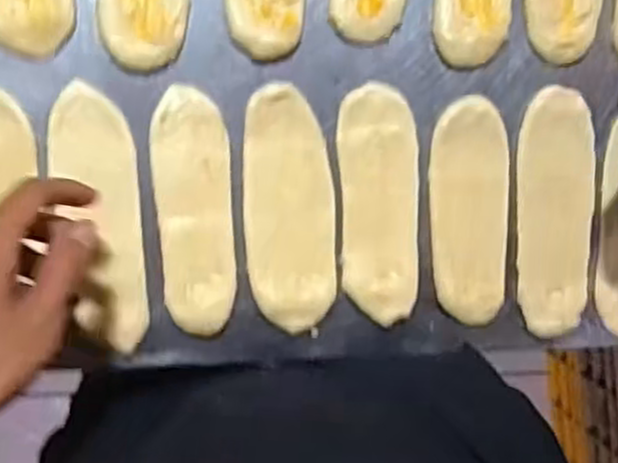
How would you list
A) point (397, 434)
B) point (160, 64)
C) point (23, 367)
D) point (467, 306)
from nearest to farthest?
point (23, 367)
point (397, 434)
point (160, 64)
point (467, 306)

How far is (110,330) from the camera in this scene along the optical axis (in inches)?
21.38

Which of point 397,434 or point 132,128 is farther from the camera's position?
point 132,128

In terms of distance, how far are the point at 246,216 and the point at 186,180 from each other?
4.9cm

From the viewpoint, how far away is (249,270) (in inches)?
21.92

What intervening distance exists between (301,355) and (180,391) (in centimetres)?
9.1

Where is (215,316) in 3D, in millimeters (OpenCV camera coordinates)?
(-65, 60, 553)

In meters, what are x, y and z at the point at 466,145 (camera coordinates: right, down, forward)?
(0.114, -0.062, 0.571)

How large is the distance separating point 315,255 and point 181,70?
16.0cm

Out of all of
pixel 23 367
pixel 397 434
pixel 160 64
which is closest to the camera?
pixel 23 367

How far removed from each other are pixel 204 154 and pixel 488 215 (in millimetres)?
212

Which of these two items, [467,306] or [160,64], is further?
[467,306]

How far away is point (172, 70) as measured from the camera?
535 mm

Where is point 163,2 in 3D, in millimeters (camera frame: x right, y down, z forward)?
(-98, -155, 526)

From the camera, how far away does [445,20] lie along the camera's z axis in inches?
21.82

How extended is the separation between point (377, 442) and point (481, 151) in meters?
0.233

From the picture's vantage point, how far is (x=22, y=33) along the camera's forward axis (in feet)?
1.690

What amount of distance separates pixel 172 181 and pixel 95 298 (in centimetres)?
9.6

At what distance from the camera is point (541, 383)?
1.451 metres

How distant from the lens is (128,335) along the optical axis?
0.548 meters

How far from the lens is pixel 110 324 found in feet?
1.781

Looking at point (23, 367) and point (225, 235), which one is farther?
point (225, 235)

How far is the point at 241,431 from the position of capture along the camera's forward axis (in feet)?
1.540
